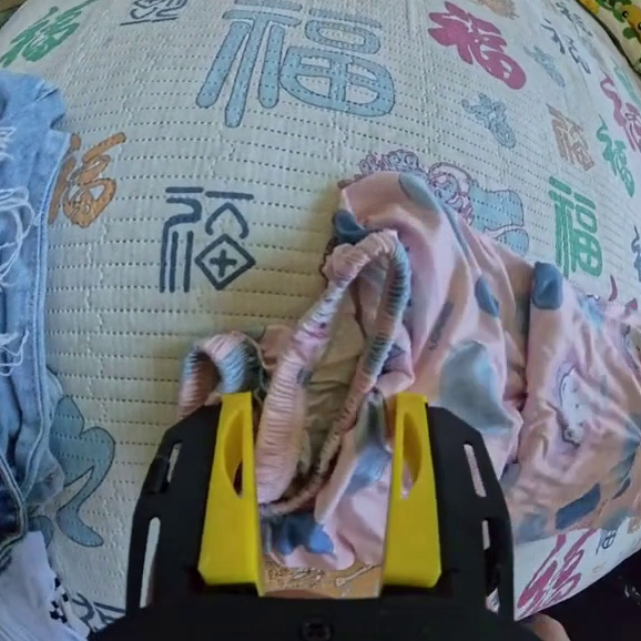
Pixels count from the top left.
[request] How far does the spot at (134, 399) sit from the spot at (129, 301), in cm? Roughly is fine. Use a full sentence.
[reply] The spot at (129, 301) and the spot at (134, 399) are 7 cm apart.
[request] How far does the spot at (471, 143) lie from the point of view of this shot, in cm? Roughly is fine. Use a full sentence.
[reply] The camera sees the spot at (471, 143) at a depth of 25 cm.
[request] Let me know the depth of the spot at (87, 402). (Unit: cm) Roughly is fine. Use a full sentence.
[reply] Looking through the camera, the spot at (87, 402) is about 18 cm away.
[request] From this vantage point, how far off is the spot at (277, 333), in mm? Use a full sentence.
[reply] The spot at (277, 333) appears at a camera distance of 194 mm.
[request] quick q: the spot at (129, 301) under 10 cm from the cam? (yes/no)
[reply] No
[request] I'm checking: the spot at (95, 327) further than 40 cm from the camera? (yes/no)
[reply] No
